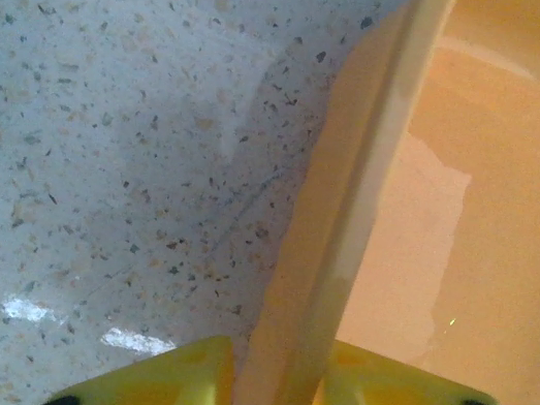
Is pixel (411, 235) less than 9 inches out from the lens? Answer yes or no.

Yes

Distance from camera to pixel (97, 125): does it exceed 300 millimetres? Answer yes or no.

No

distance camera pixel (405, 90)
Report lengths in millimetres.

69 millimetres

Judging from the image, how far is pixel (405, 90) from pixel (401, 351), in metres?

0.116 metres

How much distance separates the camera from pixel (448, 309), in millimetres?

154 millimetres

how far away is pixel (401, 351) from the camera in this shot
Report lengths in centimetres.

15.2 centimetres

